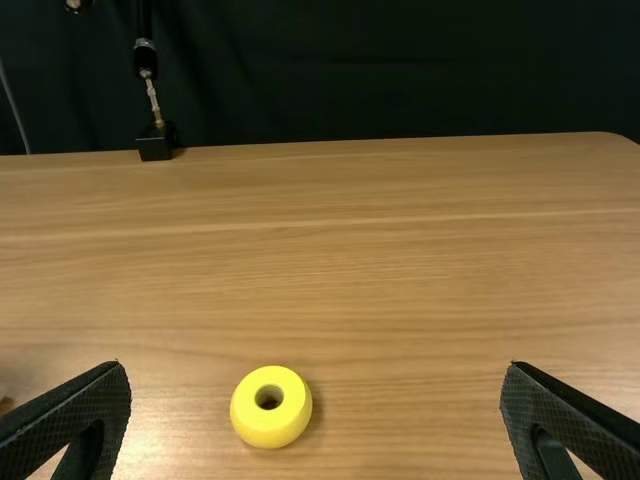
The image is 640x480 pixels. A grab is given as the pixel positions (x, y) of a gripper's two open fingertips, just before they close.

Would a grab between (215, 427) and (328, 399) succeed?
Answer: Yes

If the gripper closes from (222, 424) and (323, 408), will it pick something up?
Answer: Yes

